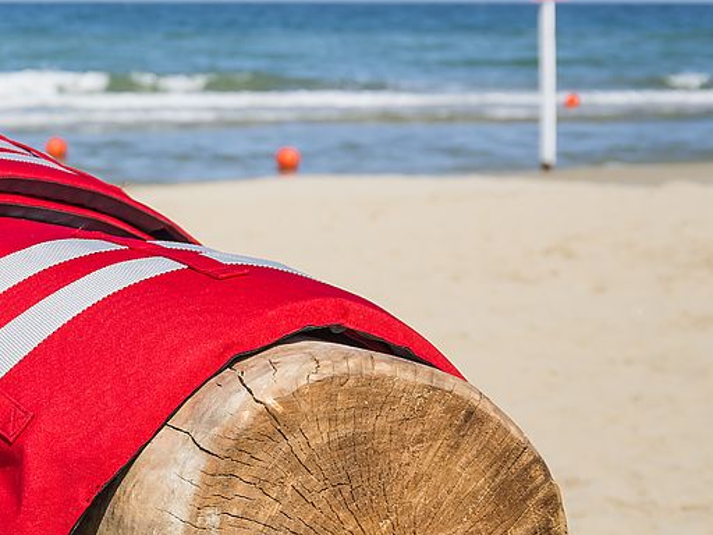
<question>what is distance of the wooden log to the camera
(Unit: meters) Tell me briefly.</question>
<answer>Looks like 1.30 m.</answer>
